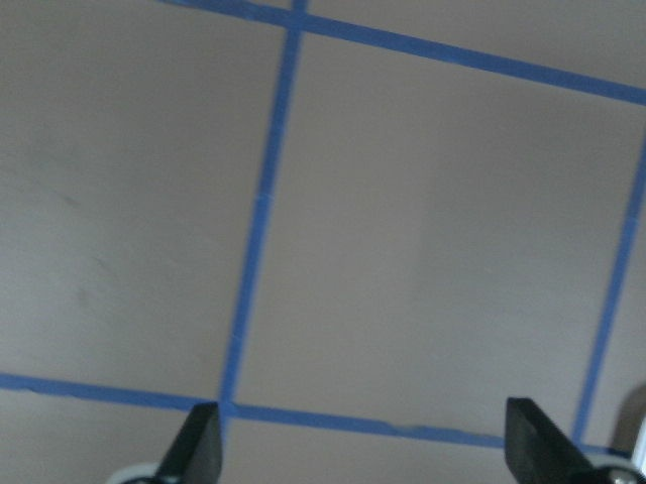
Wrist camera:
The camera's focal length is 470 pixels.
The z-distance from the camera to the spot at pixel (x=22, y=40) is 251 millimeters.
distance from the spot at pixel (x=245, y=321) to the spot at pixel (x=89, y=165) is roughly 126 millimeters
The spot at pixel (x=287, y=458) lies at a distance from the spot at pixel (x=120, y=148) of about 214 millimeters.
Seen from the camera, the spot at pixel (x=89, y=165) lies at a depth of 264 millimeters.
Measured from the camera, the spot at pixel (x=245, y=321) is 285 millimeters away.
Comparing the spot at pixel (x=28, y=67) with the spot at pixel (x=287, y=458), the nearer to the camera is the spot at pixel (x=28, y=67).
